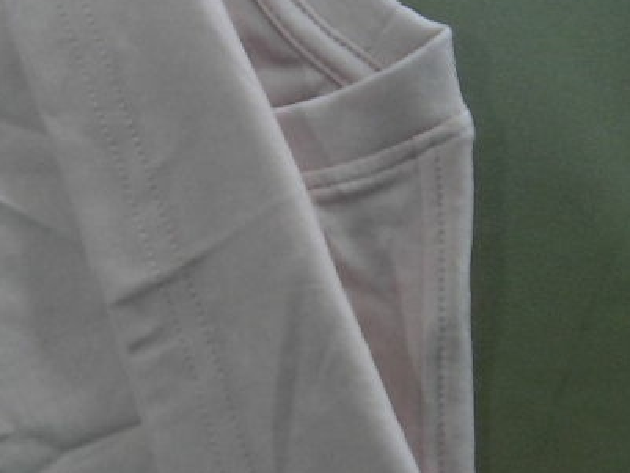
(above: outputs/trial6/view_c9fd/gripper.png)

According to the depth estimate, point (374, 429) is 0.160 m from the camera.
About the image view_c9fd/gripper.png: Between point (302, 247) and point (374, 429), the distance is 0.043 m.
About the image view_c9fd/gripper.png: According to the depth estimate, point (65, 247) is 0.169 m from the camera.
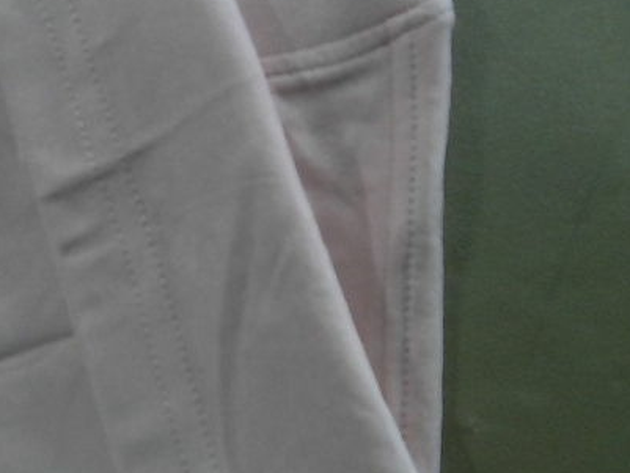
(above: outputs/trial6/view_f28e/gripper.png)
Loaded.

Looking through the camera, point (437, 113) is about 0.148 m away.
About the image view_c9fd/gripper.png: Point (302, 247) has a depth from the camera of 0.162 m.
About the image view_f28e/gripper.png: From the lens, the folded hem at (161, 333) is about 0.145 m away.
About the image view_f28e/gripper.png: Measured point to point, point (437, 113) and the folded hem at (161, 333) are 0.071 m apart.
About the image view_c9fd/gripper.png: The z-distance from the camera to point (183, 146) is 0.166 m.
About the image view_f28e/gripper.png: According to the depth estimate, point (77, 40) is 0.147 m from the camera.
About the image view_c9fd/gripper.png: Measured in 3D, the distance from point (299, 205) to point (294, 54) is 0.037 m.
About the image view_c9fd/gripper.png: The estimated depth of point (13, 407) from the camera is 0.167 m.
